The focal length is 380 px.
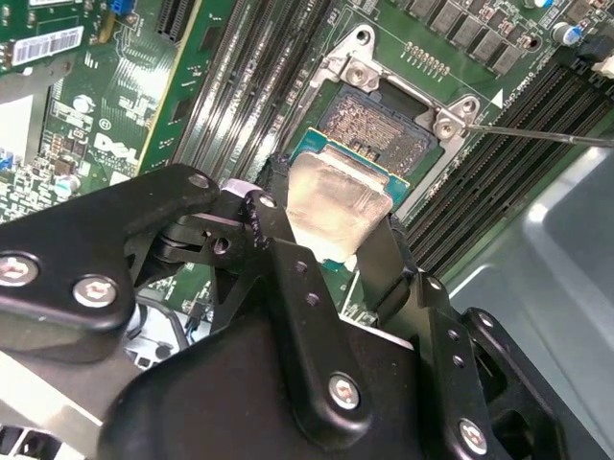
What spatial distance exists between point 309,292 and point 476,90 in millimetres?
132

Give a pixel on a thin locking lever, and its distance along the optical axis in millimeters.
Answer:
[547,137], 127 millimeters

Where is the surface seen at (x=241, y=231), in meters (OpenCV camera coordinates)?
(-0.018, 0.001, 0.107)

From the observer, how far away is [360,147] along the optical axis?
175 mm

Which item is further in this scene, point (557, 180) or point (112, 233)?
point (557, 180)

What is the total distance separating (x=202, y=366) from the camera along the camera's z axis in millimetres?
61

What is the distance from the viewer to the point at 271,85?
161 millimetres

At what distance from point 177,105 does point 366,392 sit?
12.7cm

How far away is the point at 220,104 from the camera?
0.165 meters

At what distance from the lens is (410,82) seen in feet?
0.527

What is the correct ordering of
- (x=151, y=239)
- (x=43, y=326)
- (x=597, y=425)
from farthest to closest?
1. (x=597, y=425)
2. (x=151, y=239)
3. (x=43, y=326)

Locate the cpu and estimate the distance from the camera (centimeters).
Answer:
[336, 205], 14.7 centimeters

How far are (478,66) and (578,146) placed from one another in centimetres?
6.6

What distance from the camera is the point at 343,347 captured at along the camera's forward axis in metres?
0.071

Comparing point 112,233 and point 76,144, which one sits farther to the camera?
point 76,144

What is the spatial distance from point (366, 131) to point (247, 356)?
0.128 m

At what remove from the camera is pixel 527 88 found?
162 mm

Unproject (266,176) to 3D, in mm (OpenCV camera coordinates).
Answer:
(-14, -19, 138)

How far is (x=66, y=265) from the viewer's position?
0.061 metres
